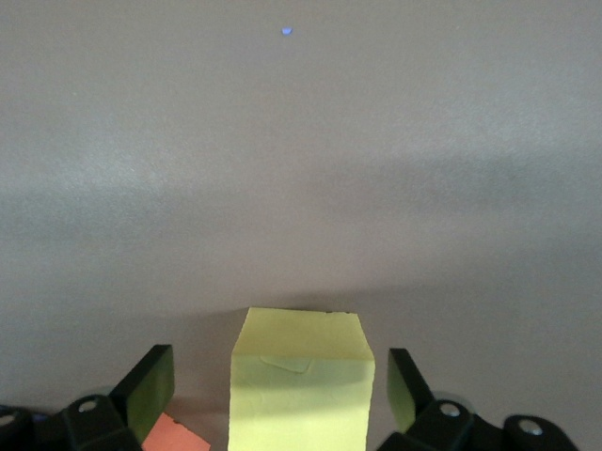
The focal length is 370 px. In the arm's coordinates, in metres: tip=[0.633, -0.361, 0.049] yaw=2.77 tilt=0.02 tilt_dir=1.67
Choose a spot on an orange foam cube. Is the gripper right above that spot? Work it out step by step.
Orange foam cube: pixel (174, 437)
Spot straight below the gripper: (281, 367)
Offset right in the picture ≈ -0.069 m
Offset up in the picture ≈ -0.066 m
Picture right, in the arm's axes = (cos(yaw), sin(yaw)) = (cos(2.77), sin(2.77)) = (-0.932, 0.363)
Picture up, in the arm's axes = (-sin(yaw), cos(yaw)) = (-0.363, -0.932)
Move = offset right · picture right + offset up · picture up = -0.069 · (-0.932, 0.363) + (-0.066) · (-0.363, -0.932) = (0.088, 0.036) m
New position = tip + move = (0.633, -0.361) + (0.088, 0.036) = (0.721, -0.325) m
Distance to move = √(0.088² + 0.036²) = 0.095 m
Lined up (within 0.02 m)? 0.095 ≥ 0.02, so no
